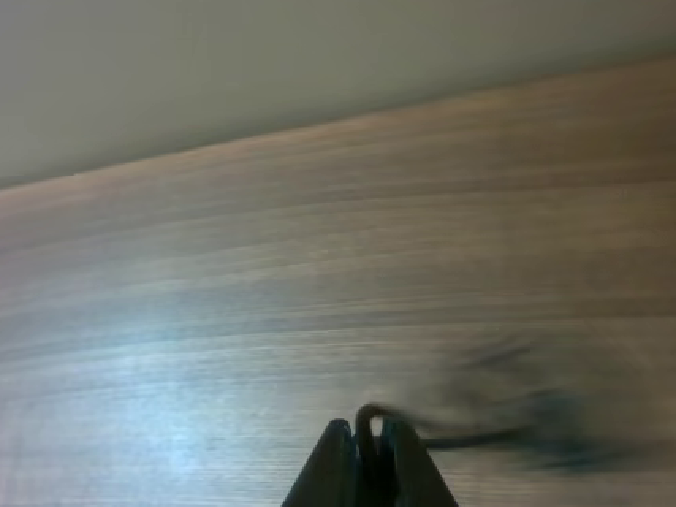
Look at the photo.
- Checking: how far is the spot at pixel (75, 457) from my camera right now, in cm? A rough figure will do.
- about 49cm
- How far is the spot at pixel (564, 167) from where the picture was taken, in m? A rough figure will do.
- about 0.45m
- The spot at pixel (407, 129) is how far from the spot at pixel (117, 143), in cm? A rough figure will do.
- about 35cm
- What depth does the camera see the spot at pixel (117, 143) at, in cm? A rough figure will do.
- about 63cm
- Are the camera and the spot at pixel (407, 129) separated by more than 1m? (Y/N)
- N
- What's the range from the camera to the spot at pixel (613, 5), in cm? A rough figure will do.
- about 43cm
